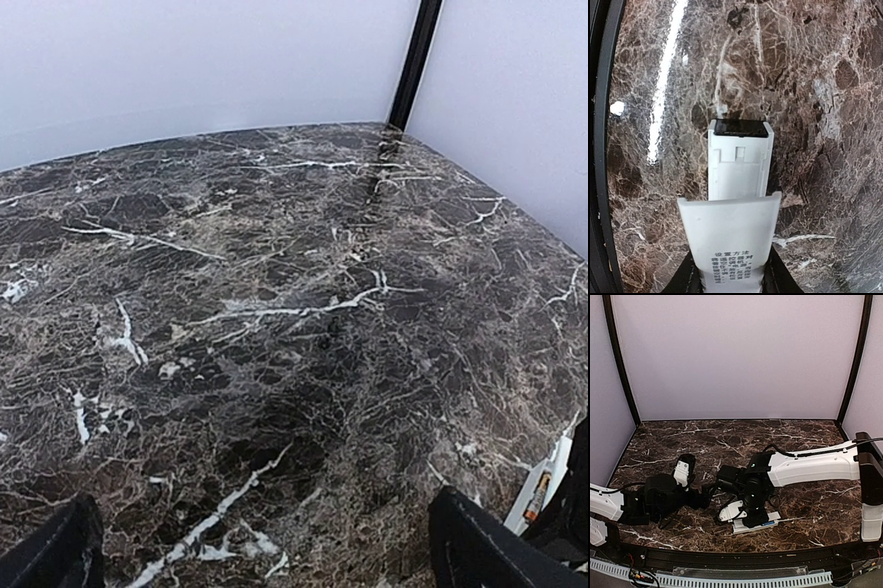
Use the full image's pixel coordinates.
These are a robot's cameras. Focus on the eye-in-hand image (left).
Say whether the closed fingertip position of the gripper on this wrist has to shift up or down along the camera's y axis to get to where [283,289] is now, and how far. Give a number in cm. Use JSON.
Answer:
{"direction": "up", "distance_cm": 5.8}

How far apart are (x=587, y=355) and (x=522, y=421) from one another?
15.8 centimetres

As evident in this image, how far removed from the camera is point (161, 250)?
1.221 feet

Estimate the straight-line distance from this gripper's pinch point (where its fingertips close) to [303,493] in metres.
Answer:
0.16

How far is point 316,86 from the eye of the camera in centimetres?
68.9

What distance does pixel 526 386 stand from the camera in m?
0.34

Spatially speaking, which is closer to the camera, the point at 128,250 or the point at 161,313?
the point at 161,313

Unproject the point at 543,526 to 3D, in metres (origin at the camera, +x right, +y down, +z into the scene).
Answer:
(0.111, 0.100, 0.143)

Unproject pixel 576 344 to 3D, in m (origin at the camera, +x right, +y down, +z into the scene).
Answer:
(0.313, 0.055, 0.392)

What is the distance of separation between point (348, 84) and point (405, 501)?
0.72 meters

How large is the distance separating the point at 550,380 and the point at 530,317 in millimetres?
85

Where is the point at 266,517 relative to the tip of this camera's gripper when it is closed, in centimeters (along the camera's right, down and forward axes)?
(-0.8, 7.5, 12.7)

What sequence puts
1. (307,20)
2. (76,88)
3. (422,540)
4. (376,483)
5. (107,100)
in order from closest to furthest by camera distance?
(422,540) → (376,483) → (76,88) → (107,100) → (307,20)

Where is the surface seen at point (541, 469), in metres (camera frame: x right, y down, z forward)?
(0.182, 0.125, 0.251)

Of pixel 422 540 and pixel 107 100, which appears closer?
pixel 422 540

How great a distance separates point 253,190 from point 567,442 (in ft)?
1.37

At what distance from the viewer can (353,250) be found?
429 millimetres

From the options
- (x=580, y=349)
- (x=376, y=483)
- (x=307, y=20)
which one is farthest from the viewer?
(x=307, y=20)

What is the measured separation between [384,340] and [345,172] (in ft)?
1.01

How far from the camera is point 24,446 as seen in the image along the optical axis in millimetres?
213

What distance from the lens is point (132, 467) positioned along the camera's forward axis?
22.4 centimetres

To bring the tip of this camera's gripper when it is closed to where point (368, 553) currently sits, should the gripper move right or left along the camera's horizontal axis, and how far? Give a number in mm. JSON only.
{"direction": "right", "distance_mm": 52}

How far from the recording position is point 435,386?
0.32 m

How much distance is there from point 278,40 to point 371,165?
251 millimetres

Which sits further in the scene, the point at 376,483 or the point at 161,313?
the point at 161,313

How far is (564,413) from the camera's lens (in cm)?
31.7

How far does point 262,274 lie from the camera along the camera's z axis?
0.37 m
